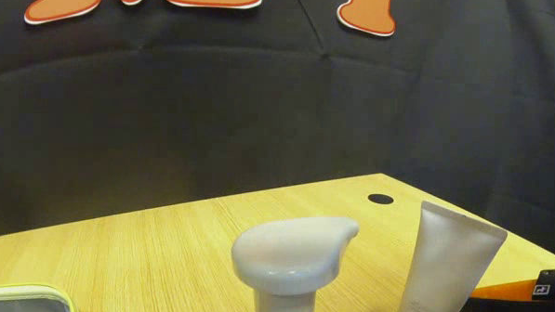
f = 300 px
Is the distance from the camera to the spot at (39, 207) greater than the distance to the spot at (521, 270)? Yes.
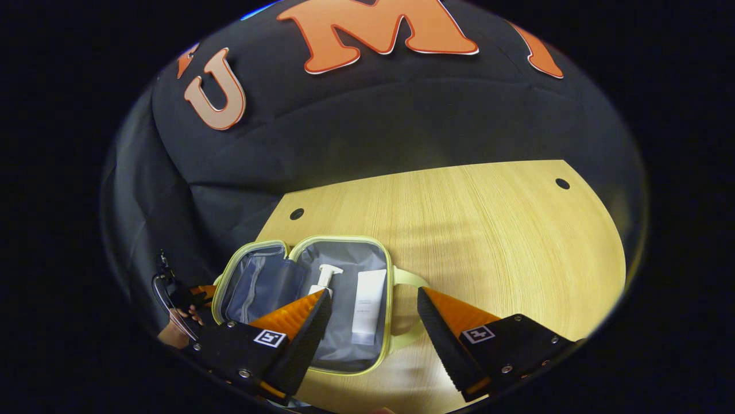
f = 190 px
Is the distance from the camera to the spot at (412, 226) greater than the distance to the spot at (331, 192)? No.
